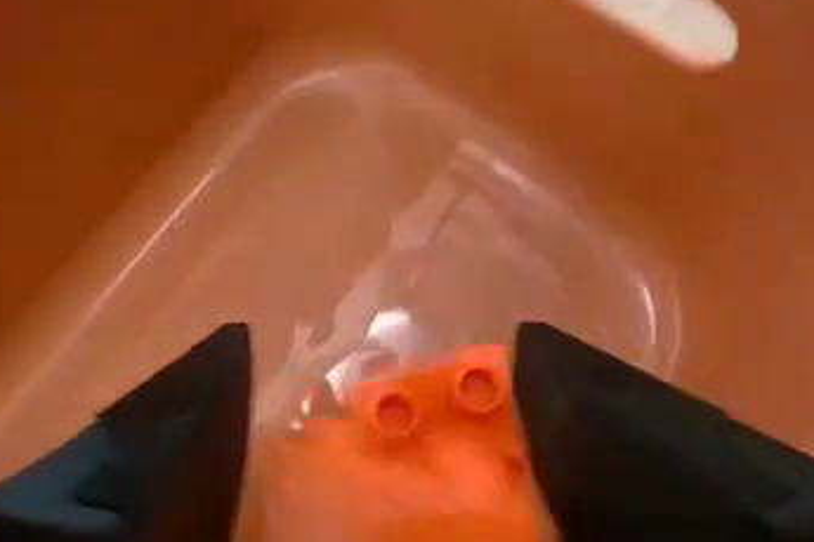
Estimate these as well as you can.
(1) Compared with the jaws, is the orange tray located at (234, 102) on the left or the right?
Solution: Left
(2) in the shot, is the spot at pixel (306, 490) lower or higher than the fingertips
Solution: Lower
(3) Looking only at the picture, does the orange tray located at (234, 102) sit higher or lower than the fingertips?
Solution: Higher
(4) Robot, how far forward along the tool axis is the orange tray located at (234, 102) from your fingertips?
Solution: 85mm
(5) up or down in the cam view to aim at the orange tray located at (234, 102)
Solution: Up
